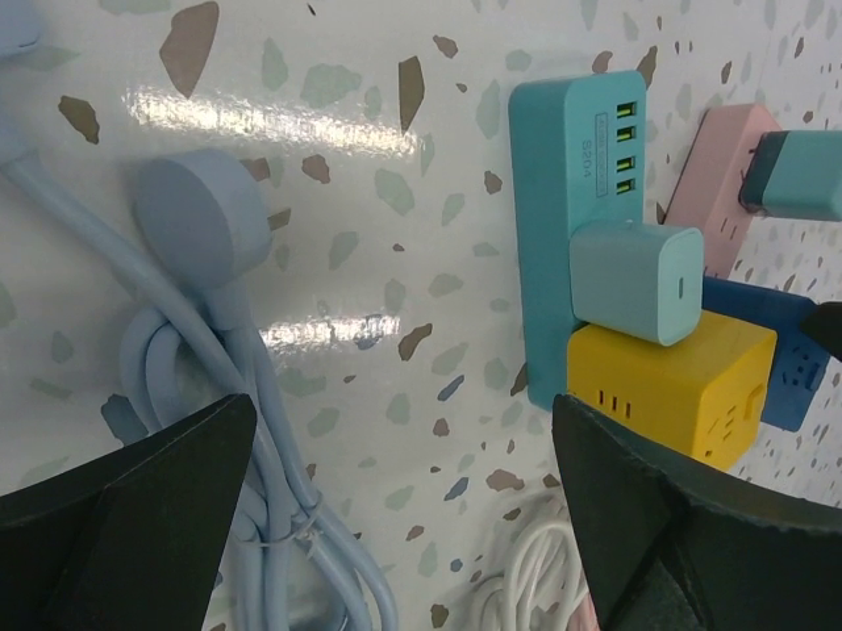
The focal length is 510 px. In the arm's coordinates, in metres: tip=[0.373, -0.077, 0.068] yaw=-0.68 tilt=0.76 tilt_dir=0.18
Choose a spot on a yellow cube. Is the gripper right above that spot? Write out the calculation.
Yellow cube: pixel (671, 381)
Where the gripper would land: (325, 345)
Offset right in the image ≈ 0.099 m
Offset up in the image ≈ -0.008 m
Image right, in the arm's axes = (cos(yaw), sin(yaw)) = (cos(-0.68), sin(-0.68)) = (0.778, -0.629)
Image up, in the arm's axes = (-sin(yaw), cos(yaw)) = (0.629, 0.778)
Move = offset right × image right + offset up × image up = 0.099 × (0.778, -0.629) + (-0.008) × (0.629, 0.778) = (0.072, -0.068) m
New position = tip + move = (0.373, -0.077) + (0.072, -0.068) = (0.445, -0.145) m
Distance to move = √(0.072² + (-0.068)²) = 0.099 m
Lined up (within 0.02 m)? 0.099 ≥ 0.02, so no
